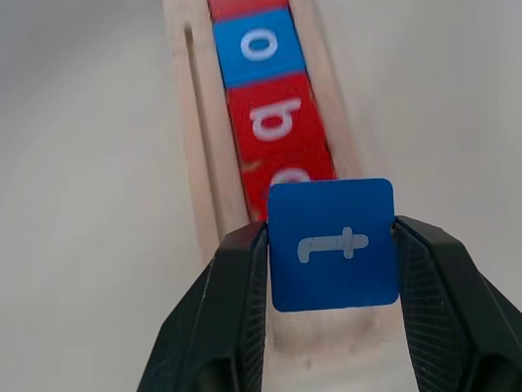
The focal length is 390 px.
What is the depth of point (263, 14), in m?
0.16
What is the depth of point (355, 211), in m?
0.10
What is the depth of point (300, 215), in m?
0.10
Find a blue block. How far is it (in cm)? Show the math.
Location: (269, 61)
Endpoints: (219, 57), (297, 38)
Apparent span = √((297 - 219)² + (57 - 38)²) = 80 px
Actual span ≈ 3.2 cm
Distance = focal length × actual span / apparent span = 390 × 3.2 / 80 = 15.6 cm
